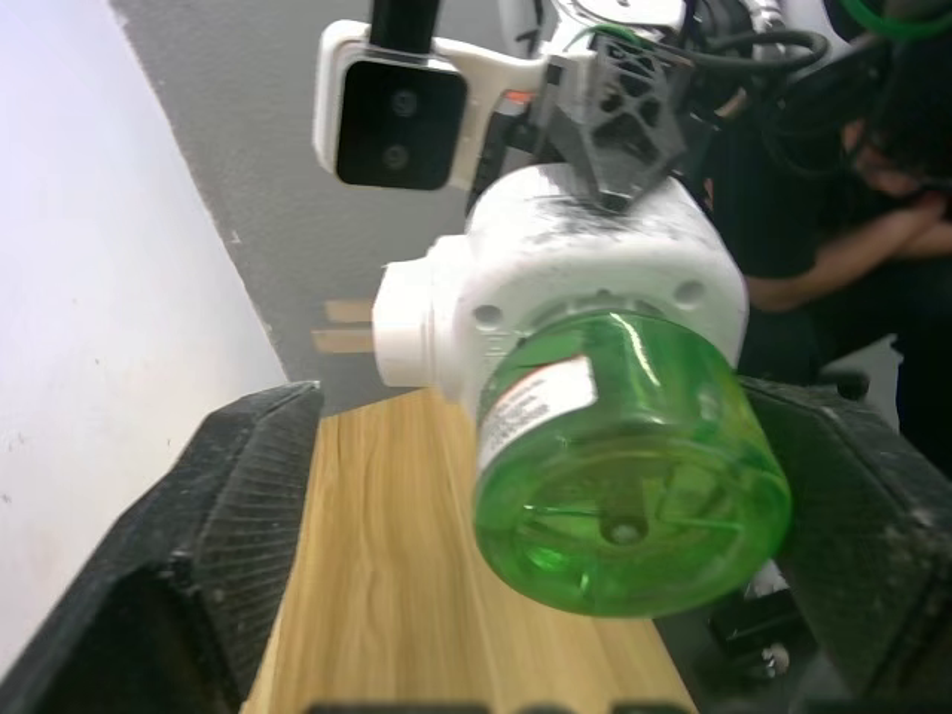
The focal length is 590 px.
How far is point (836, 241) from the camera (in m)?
0.877
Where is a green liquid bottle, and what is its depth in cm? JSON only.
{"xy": [632, 494], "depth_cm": 8.0}
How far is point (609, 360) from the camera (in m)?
0.085
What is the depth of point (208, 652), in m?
0.062
